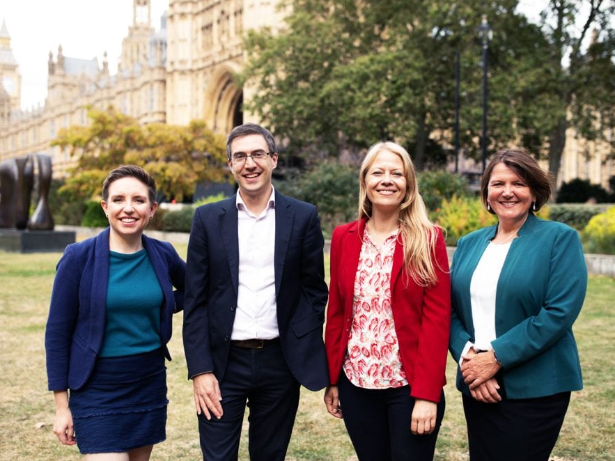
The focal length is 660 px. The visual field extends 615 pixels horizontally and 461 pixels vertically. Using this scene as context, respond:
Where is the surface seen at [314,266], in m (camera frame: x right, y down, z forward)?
(0.03, 0.17, 3.05)

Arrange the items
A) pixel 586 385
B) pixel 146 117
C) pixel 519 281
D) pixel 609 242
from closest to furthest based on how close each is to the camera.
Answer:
1. pixel 519 281
2. pixel 586 385
3. pixel 609 242
4. pixel 146 117

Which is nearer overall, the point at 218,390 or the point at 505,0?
the point at 218,390

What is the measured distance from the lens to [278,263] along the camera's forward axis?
9.58ft

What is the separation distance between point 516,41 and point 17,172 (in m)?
18.6

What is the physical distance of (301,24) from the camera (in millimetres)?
27027

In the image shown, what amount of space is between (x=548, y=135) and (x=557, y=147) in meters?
0.62

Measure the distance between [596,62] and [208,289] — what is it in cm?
2506

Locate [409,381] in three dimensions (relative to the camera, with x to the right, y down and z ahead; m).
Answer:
(0.43, 0.64, 2.75)

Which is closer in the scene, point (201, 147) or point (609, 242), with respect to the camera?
point (609, 242)

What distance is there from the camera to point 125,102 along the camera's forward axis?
67525 millimetres

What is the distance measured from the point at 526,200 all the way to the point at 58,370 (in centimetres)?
210

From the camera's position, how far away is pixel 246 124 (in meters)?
3.07

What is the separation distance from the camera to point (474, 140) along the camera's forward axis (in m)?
30.6

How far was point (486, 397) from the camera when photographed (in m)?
2.70

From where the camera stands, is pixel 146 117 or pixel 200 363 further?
pixel 146 117

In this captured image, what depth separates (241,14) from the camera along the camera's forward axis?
43973mm

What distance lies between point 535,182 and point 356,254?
2.72 feet

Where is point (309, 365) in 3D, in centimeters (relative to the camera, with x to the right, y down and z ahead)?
(1, 60, 292)

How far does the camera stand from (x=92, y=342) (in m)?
2.78

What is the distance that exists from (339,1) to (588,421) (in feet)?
81.9

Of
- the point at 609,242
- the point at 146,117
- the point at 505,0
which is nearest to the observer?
the point at 609,242

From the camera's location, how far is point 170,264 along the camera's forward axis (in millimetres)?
3158
